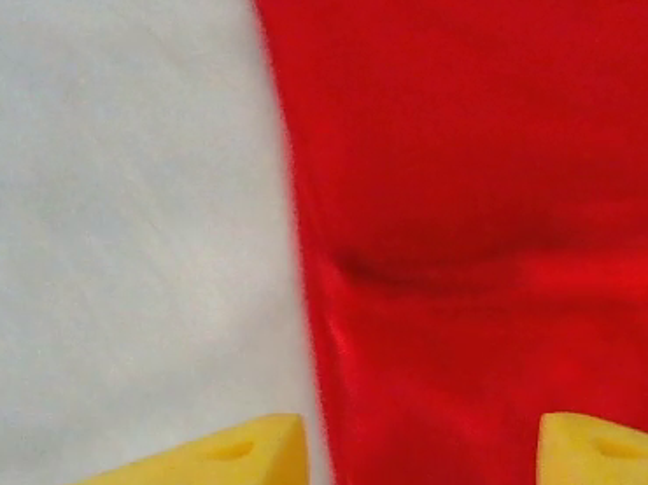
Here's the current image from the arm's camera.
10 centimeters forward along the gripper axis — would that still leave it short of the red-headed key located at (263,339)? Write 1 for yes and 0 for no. The camera can't see the red-headed key from here.
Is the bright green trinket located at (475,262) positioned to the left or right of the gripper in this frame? I can't find the bright green trinket in this picture.
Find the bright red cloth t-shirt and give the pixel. (601,119)
